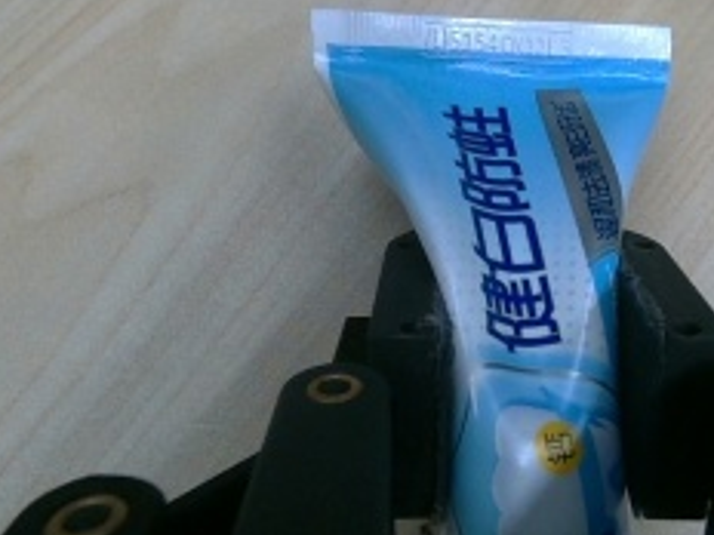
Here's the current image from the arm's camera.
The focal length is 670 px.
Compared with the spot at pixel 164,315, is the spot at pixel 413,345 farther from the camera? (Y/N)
N
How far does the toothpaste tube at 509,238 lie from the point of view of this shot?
0.082 m
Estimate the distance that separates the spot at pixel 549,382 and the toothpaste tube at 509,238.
0.018 m
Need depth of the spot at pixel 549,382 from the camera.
0.076 m
